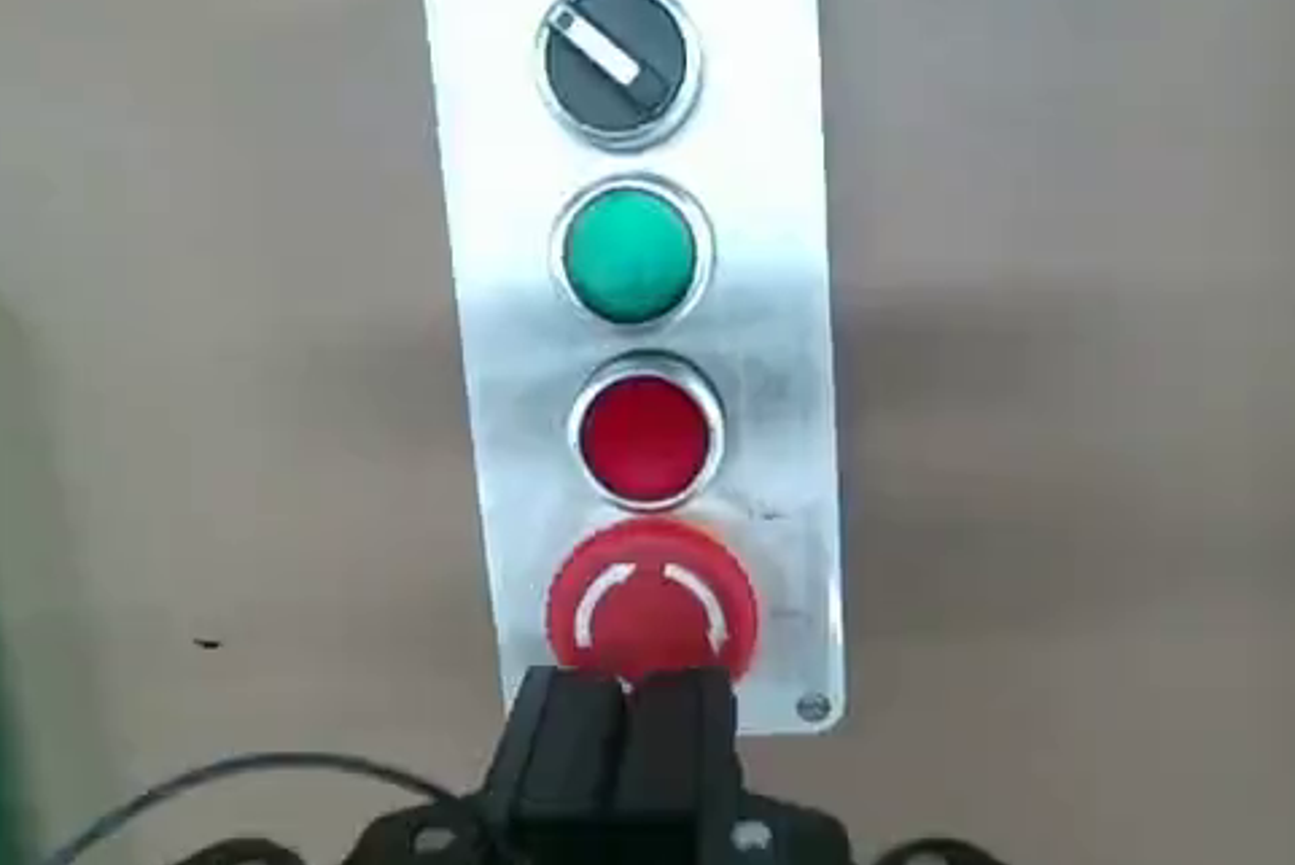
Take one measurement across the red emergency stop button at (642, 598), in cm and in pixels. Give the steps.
Physical size ≈ 3.8 cm
Edge pixels: (547, 598), (755, 598)
Size in pixels = 755 - 547 = 208 px
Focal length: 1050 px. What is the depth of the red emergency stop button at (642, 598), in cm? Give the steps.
Depth = focal length × physical size / size in pixels = 1050 × 3.8 / 208 = 19.2 cm
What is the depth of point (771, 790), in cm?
29.3
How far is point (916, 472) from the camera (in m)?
0.271
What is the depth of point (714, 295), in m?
0.194
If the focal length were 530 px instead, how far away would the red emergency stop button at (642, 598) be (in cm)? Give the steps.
Depth = focal length × physical size / size in pixels = 530 × 3.8 / 208 = 9.7 cm
